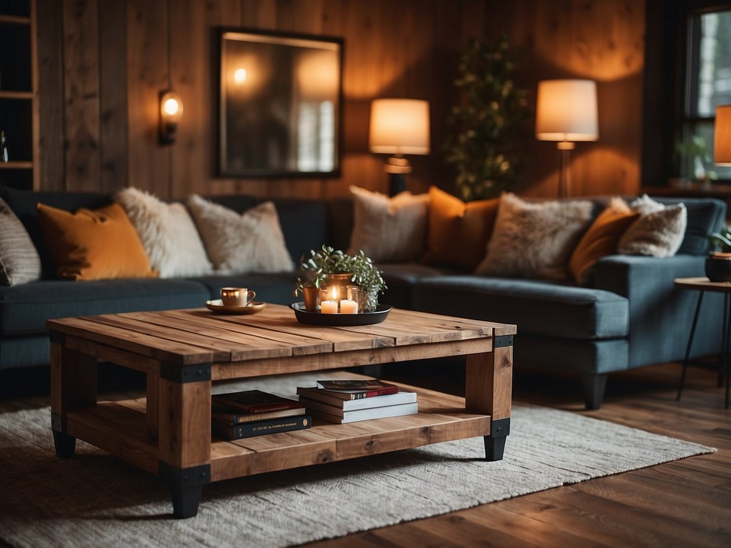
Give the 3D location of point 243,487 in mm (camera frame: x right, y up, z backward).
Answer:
(-354, -620, -2736)

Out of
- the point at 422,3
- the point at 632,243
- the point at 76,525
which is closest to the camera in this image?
the point at 76,525

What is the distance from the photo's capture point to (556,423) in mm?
3584

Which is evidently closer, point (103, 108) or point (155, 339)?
point (155, 339)

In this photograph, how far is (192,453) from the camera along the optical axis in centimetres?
242

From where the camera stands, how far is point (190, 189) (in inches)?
215

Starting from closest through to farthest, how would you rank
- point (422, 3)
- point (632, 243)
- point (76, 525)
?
point (76, 525)
point (632, 243)
point (422, 3)

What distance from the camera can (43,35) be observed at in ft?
16.0

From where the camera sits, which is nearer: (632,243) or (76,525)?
(76,525)

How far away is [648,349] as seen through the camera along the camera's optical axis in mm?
4075

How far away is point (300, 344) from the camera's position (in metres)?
2.62

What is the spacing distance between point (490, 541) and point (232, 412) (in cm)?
85

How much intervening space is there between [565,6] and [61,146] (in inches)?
127

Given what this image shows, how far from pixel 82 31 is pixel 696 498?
152 inches

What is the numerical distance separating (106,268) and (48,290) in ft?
1.39

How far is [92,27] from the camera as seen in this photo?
501cm

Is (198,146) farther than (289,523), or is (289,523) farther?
(198,146)

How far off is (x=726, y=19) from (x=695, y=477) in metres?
3.28

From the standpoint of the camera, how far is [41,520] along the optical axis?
242 cm

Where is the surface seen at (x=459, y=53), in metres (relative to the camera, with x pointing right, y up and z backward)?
(0.66, 1.55, -6.58)

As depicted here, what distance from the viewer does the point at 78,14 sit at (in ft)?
16.3

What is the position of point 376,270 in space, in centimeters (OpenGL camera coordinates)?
(3, 1, -311)

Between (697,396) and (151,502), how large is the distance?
2.60 meters
